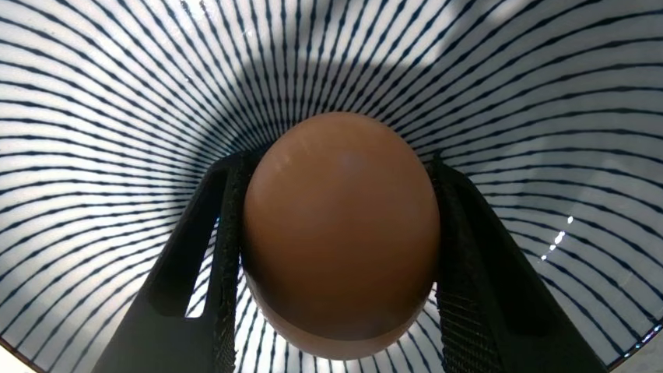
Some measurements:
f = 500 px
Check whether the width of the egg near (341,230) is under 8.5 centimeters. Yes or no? Yes.
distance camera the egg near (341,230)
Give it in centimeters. Approx. 9.8 centimeters.
